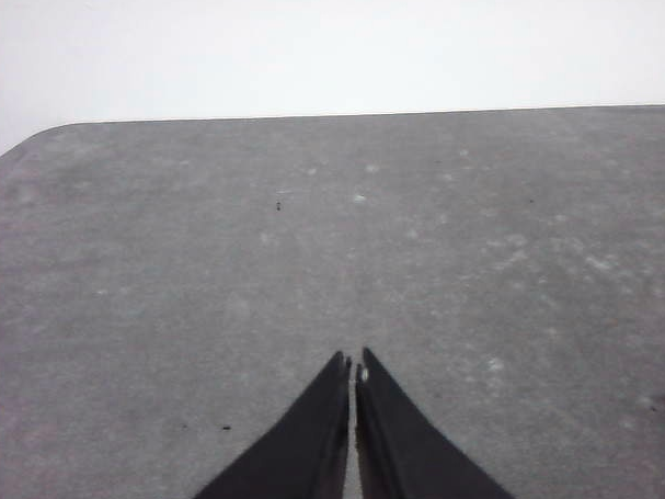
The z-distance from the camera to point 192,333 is 12.7 inches.
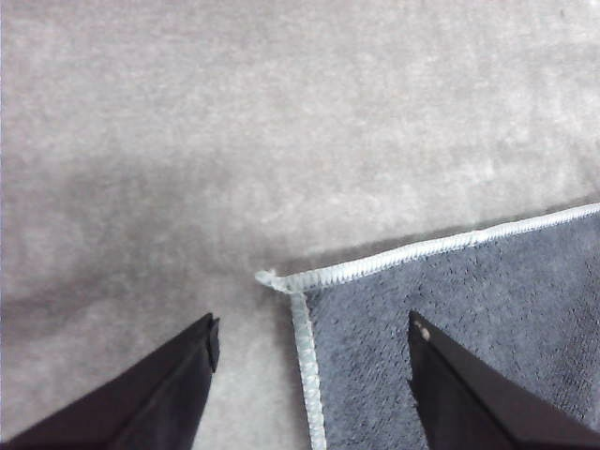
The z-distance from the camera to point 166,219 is 5.3 inches.
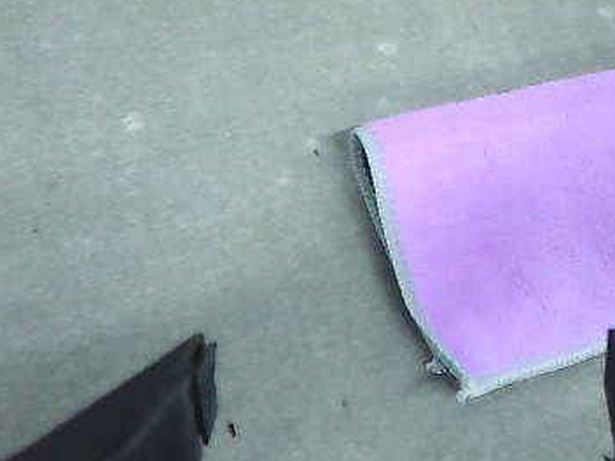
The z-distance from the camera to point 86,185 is 13.6 inches.
